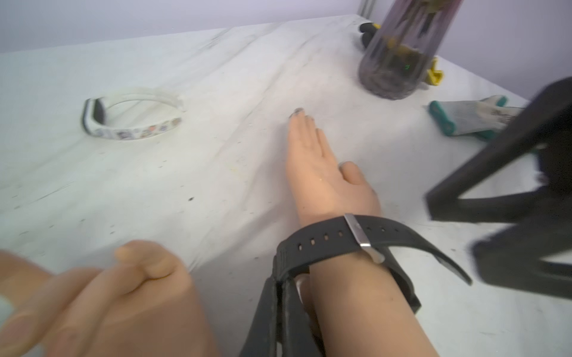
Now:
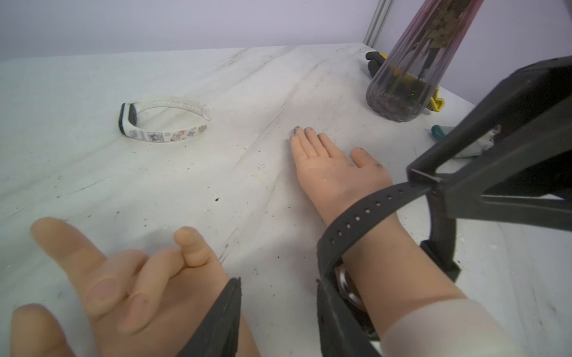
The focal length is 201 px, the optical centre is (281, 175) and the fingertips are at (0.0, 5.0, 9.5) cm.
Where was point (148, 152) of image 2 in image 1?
[117, 151]
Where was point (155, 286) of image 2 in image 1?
[89, 315]
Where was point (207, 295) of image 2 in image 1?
[166, 312]
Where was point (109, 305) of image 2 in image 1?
[21, 348]
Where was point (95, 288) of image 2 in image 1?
[6, 329]
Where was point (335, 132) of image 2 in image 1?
[323, 115]
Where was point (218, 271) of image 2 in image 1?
[182, 282]
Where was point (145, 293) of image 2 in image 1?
[73, 327]
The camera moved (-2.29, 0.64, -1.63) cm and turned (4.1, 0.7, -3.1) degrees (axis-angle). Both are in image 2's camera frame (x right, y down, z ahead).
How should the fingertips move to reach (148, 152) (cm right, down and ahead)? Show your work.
Match in image 1: (117, 151)
Lens distortion: small
With the camera's turn undone = (117, 151) rotated by (-4.1, -0.7, 3.1) degrees = (115, 156)
Parallax in x = 115 - 148 = -33 px
Pixels from centre = 115 - 281 = -166 px
Depth = (focal length * move right - pixels from centre * move ahead) / parallax = (201 * (-2.29) - (-166) * (-1.63)) / (-33) = (-460.29 - 270.58) / (-33) = -730.87 / (-33) = 22.1 cm
Right of the camera = (x - centre x) * depth / focal length = (148 - 281) * 22.1 / 201 = -14.6 cm
Down from the camera = (y - centre y) * depth / focal length = (152 - 175) * 22.1 / 201 = -2.5 cm
From the fingertips = (right, down, depth) - fingertips = (-14.6, -2.5, 22.1) - (0.0, 5.0, 9.5) = (-14.6, -7.5, 12.6) cm
Is that point where the fingertips would close? no
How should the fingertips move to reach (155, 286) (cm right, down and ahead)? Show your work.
Match in image 1: (89, 315)
Lens distortion: small
With the camera's turn undone = (89, 315) rotated by (-4.1, -0.7, 3.1) degrees = (65, 328)
Parallax in x = 65 - 155 = -90 px
Pixels from centre = 65 - 281 = -216 px
Depth = (focal length * move right - pixels from centre * move ahead) / parallax = (201 * (-2.29) - (-216) * (-1.63)) / (-90) = (-460.29 - 352.08) / (-90) = -812.37 / (-90) = 9.0 cm
Right of the camera: about -5.7 cm
Down from the camera: about 4.7 cm
From the fingertips = (right, down, depth) - fingertips = (-5.7, 4.7, 9.0) - (0.0, 5.0, 9.5) = (-5.7, -0.3, -0.5) cm
Is that point where the fingertips would close? no
